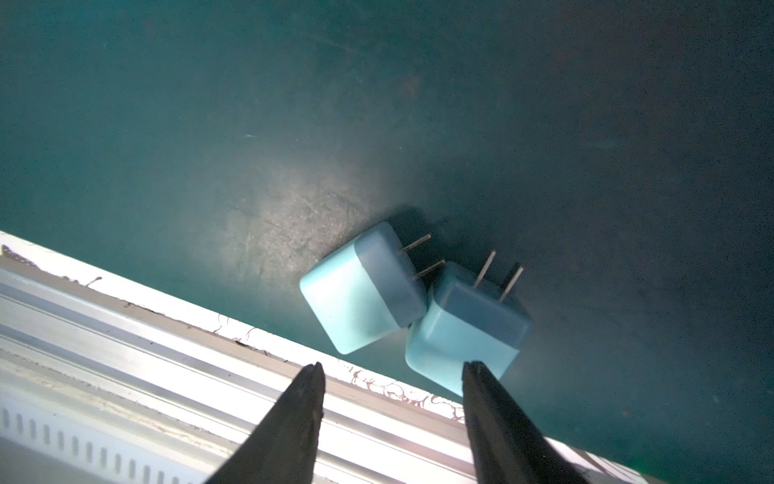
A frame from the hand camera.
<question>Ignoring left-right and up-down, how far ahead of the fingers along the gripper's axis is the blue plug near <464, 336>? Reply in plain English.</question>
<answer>2.6 cm or so.</answer>
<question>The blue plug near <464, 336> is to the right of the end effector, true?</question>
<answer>yes</answer>
